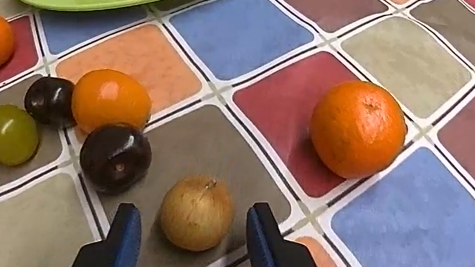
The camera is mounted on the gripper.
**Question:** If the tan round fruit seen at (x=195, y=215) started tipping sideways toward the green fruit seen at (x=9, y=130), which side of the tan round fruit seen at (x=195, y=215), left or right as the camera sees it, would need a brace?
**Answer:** left

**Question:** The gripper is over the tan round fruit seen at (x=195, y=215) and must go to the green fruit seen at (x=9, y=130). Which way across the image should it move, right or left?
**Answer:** left

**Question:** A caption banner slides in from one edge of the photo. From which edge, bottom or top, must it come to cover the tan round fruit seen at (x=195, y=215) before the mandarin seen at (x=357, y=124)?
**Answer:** bottom

